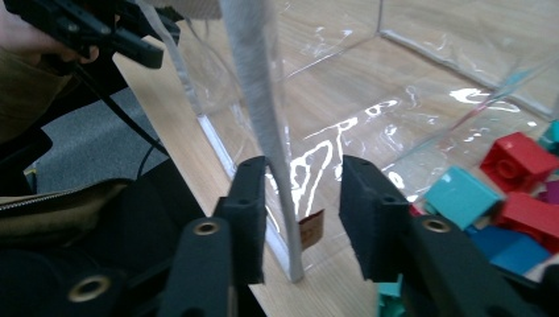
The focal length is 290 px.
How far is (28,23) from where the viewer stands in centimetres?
22.9

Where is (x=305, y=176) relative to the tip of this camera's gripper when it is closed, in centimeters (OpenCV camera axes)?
(1.3, 0.8, 12.5)

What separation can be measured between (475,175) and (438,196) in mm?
48

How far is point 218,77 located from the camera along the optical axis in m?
0.352

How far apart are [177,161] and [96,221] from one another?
0.319 feet

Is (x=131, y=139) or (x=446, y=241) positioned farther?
(x=131, y=139)

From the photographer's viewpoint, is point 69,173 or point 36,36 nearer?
point 36,36

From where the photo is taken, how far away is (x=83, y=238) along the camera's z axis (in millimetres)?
267

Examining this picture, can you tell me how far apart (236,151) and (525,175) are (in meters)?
0.216

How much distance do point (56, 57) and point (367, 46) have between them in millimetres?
328

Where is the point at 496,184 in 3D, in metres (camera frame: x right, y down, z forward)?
(0.155, 0.018, 0.203)

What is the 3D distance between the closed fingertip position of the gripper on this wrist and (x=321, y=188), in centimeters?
11.9

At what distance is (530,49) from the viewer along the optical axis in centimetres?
28.3

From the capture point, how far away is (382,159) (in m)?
0.234

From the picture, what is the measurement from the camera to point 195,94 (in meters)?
0.287

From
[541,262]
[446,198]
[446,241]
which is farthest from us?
[446,198]

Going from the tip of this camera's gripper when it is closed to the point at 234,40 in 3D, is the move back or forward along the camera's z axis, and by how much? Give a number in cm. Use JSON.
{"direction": "back", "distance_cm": 4.2}

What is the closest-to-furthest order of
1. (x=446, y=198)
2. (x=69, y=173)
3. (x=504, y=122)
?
(x=446, y=198) → (x=504, y=122) → (x=69, y=173)

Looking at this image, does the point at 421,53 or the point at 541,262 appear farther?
the point at 421,53

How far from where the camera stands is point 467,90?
26.4cm

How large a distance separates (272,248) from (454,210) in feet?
0.398

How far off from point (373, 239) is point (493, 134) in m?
0.217

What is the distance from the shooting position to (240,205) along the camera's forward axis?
0.073 m

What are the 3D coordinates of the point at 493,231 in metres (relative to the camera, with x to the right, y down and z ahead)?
(0.126, 0.043, 0.166)

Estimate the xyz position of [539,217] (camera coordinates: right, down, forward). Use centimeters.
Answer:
(14.2, 3.2, 15.5)

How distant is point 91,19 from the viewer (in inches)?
9.25

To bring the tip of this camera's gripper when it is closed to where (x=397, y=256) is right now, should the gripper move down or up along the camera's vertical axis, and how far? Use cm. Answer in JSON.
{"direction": "down", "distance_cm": 1.9}
